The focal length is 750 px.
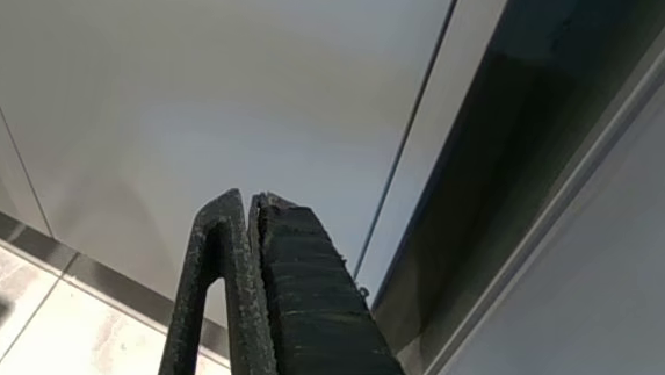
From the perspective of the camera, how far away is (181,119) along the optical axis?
51.3 cm

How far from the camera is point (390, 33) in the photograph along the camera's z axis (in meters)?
0.388

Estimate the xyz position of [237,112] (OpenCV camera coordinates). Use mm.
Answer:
(-63, -48, 483)

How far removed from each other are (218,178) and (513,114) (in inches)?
9.10

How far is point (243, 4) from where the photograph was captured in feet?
1.334

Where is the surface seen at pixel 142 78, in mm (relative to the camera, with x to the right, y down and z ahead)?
(-127, -73, 489)

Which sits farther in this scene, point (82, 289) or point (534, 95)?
point (82, 289)

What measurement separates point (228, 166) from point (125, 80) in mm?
95

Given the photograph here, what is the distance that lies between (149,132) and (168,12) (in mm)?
134

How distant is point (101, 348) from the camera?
33.37 inches

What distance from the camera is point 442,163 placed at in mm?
456

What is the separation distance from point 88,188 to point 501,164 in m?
0.381

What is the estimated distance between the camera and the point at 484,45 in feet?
1.235

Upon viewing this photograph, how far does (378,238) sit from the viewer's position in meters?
0.544

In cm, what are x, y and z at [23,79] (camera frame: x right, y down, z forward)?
(-23.7, -8.4, 54.8)

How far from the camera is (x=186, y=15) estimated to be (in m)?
0.428

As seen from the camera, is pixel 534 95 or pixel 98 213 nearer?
pixel 534 95

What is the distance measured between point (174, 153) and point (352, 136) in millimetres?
157

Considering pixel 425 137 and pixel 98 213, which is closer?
pixel 425 137

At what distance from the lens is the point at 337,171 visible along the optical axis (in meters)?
0.495

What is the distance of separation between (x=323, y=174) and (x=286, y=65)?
3.69 inches
